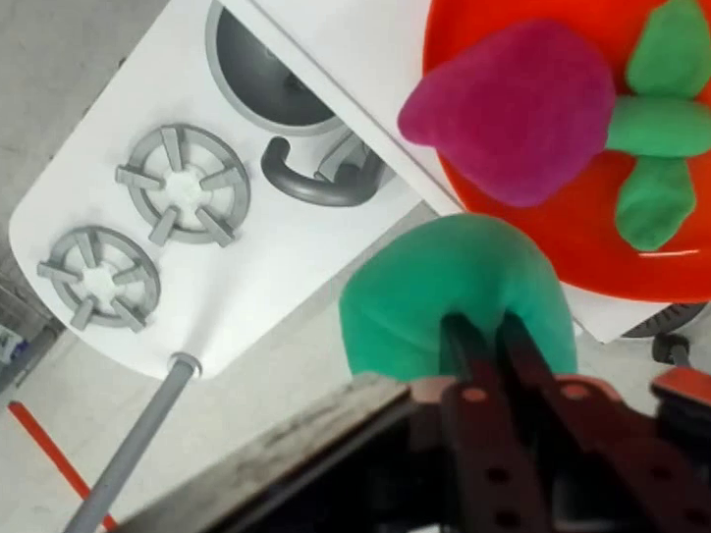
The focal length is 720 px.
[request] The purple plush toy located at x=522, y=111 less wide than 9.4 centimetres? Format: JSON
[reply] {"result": true}
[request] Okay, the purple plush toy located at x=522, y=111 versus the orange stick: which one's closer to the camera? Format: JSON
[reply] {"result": "purple plush toy"}
